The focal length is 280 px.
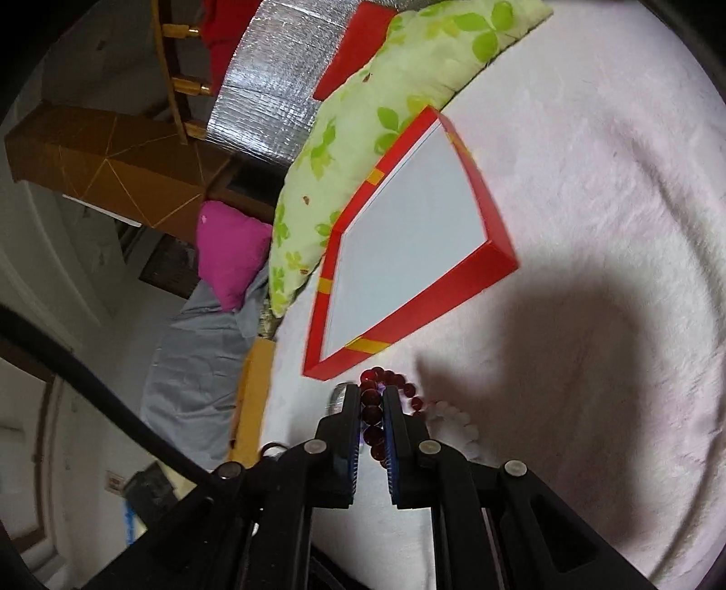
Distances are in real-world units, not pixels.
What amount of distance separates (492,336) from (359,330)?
16.5 cm

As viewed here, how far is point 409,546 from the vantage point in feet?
0.456

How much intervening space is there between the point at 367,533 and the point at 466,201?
0.917 feet

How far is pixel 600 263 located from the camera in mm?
98

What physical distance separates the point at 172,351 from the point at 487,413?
1.157 m

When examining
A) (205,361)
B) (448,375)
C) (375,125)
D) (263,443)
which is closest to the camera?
(448,375)

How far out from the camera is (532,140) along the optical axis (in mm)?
154

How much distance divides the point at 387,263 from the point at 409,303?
0.113 metres

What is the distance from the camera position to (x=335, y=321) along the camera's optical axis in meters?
0.363

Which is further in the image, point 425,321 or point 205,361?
point 205,361

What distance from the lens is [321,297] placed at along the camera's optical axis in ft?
1.282

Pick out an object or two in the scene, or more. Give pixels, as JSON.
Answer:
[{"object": "red bead bracelet", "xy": [373, 414]}]

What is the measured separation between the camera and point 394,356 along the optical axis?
0.226 metres

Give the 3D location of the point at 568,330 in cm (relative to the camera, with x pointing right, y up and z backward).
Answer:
(9.4, -0.5, -10.7)

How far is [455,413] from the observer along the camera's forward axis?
0.494 ft

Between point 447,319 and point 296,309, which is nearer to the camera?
point 447,319

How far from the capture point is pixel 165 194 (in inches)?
34.52

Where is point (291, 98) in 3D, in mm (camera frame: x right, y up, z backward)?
(-278, 803, -745)
